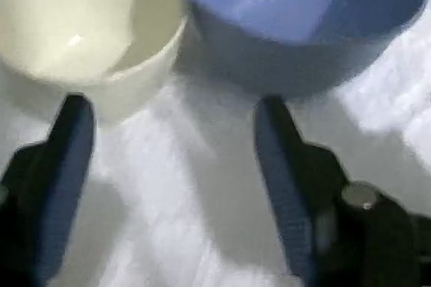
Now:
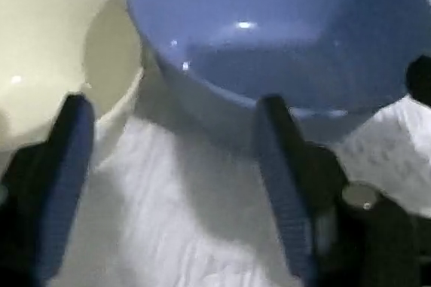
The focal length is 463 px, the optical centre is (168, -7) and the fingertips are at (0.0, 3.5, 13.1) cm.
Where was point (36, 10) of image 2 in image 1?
out of view
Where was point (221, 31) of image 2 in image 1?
out of view
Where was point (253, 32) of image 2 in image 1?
out of view
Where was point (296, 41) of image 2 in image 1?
[312, 6]
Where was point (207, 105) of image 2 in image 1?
[242, 56]
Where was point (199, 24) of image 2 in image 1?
out of view
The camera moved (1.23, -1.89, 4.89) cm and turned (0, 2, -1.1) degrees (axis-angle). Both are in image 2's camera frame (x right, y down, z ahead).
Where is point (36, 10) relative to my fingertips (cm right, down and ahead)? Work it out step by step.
Same point in image 1: out of view, so can't triangulate
Estimated depth ~ 26.1 cm
Right of the camera ~ -7.7 cm
Down from the camera ~ 1.0 cm
Offset = (right, down, depth) - fingertips = (-7.7, 1.0, 26.1) - (0.0, 3.5, 13.1) = (-7.7, -2.5, 13.0) cm
Between the fingers? no
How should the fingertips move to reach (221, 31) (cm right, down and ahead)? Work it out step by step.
Same point in image 1: out of view, so can't triangulate
Estimated depth ~ 29.9 cm
Right of the camera = (x - centre x) * depth / focal length = (221 - 168) * 29.9 / 463 = 3.4 cm
Down from the camera = (y - centre y) * depth / focal length = (31 - (-7)) * 29.9 / 463 = 2.5 cm
Offset = (right, down, depth) - fingertips = (3.4, 2.5, 29.9) - (0.0, 3.5, 13.1) = (3.4, -1.0, 16.8) cm
Between the fingers? no
